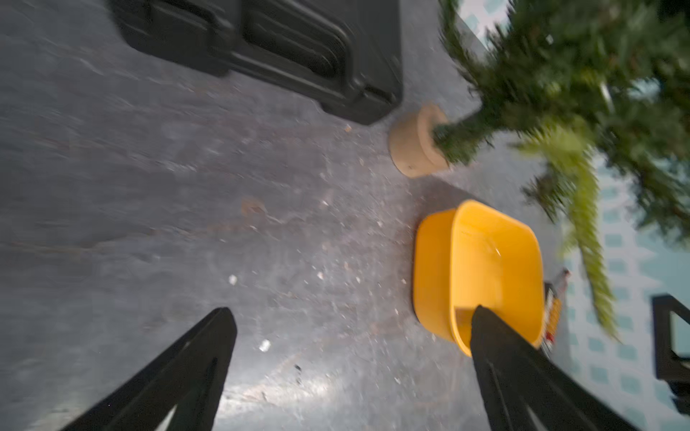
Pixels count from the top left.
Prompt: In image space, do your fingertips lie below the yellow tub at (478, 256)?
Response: Yes.

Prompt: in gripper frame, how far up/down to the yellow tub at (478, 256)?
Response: Down: 159 mm.

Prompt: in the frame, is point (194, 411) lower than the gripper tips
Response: Yes.

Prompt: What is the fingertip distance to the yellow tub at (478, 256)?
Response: 376 mm.

